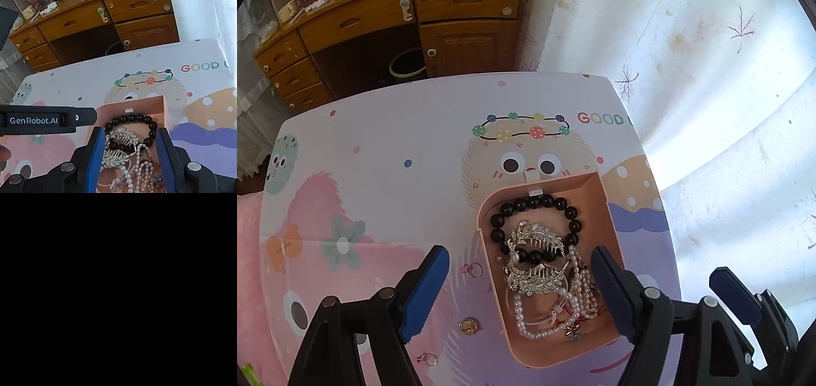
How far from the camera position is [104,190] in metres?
0.263

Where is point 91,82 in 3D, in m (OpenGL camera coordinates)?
(-0.072, 0.037, -0.468)

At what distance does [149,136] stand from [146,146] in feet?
0.069

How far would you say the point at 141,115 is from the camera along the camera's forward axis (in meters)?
0.326

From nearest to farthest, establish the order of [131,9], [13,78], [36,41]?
[131,9] < [36,41] < [13,78]

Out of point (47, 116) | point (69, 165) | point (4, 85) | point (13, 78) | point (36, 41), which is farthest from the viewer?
point (4, 85)

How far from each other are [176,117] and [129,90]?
0.131m

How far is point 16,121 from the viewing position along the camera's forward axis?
0.372 feet

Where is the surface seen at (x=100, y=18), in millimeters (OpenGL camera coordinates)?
(-105, 424, -905)

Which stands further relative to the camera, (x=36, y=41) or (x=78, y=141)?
(x=36, y=41)

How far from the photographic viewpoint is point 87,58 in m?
1.485

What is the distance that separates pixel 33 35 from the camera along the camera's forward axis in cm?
109.4

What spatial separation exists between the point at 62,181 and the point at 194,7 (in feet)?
1.646

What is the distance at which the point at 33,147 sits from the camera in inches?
15.79

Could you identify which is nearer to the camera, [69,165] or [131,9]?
[69,165]

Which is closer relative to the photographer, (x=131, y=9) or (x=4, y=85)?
(x=131, y=9)

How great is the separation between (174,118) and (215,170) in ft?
0.405

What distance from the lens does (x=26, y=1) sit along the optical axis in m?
1.235

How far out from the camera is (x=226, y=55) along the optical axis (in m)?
0.299

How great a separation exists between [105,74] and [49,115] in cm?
34.3

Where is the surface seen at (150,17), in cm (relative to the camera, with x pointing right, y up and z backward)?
(16.1, 40.3, -83.8)

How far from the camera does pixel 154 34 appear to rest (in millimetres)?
911

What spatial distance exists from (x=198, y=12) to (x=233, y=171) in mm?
409
